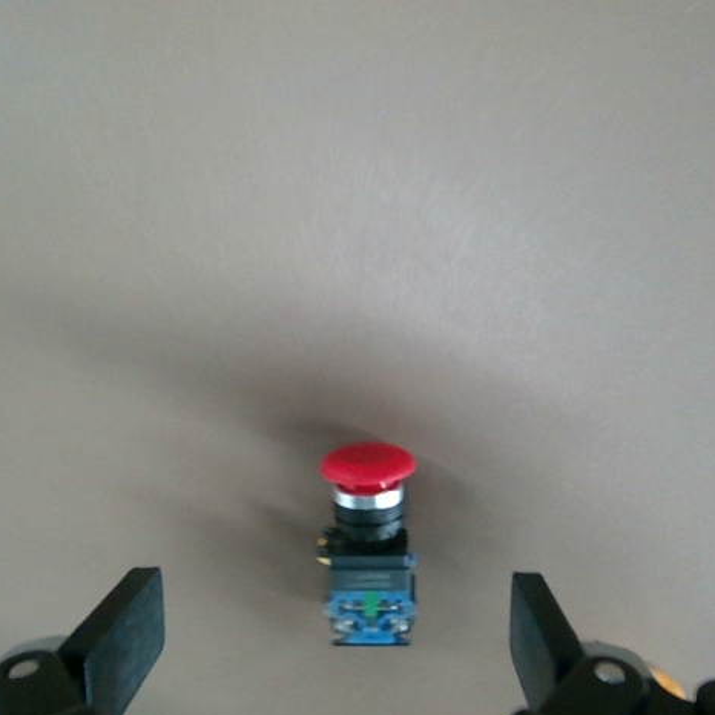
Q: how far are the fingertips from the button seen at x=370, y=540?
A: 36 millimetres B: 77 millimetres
B
